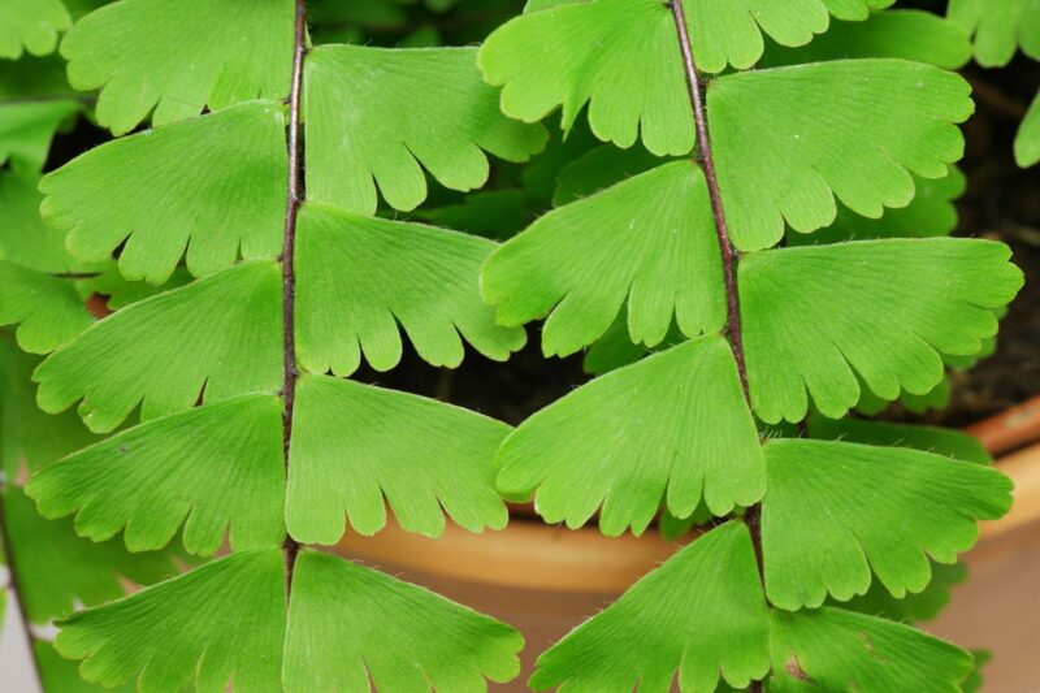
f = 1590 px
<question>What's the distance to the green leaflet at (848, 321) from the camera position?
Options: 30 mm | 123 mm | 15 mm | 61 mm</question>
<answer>123 mm</answer>
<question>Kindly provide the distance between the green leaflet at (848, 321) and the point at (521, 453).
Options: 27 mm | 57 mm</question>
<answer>27 mm</answer>
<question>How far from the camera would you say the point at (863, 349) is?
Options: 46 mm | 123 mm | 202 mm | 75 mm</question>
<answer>123 mm</answer>
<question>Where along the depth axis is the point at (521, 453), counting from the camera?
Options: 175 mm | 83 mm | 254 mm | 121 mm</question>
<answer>121 mm</answer>
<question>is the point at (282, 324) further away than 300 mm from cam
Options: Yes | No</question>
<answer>No</answer>
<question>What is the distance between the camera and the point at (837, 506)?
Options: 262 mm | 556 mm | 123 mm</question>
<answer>123 mm</answer>
